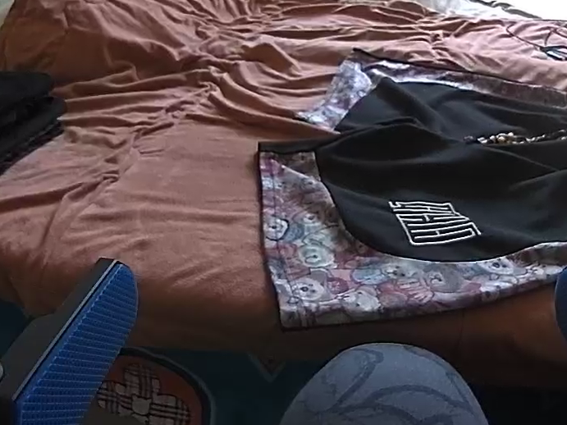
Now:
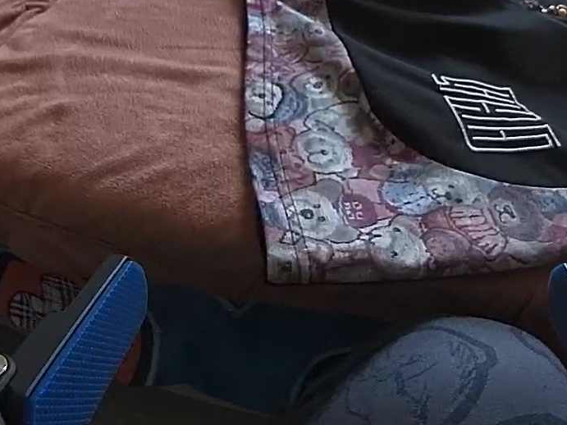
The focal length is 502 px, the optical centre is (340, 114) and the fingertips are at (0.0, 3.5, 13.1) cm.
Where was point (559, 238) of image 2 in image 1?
[473, 290]
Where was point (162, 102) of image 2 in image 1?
[209, 235]
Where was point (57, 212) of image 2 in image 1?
[146, 304]
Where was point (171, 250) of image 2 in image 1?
[223, 322]
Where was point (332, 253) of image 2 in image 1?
[319, 306]
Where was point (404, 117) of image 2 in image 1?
[368, 231]
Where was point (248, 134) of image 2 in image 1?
[266, 249]
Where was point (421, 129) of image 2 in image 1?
[379, 236]
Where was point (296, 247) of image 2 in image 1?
[297, 304]
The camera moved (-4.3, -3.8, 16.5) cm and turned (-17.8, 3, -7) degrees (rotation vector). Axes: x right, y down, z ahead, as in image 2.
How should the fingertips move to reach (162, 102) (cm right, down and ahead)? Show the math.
Match in image 1: (209, 235)
Lens distortion: too large to triangulate
Depth ≈ 29.5 cm
Right of the camera ≈ -10.9 cm
Down from the camera ≈ -0.7 cm
From the fingertips = (right, down, depth) − fingertips = (-10.9, -0.7, 29.5) − (0.0, 3.5, 13.1) = (-10.9, -4.2, 16.4) cm
Would closing now pinch that exact spot? no
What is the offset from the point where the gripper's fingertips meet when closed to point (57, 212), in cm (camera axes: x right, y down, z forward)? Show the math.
Match in image 1: (146, 304)
Lens distortion: too large to triangulate
Depth ≈ 23.9 cm
Right of the camera ≈ -15.4 cm
Down from the camera ≈ 5.4 cm
From the fingertips = (right, down, depth) − fingertips = (-15.4, 5.4, 23.9) − (0.0, 3.5, 13.1) = (-15.4, 1.9, 10.8) cm
Would closing now pinch that exact spot? no
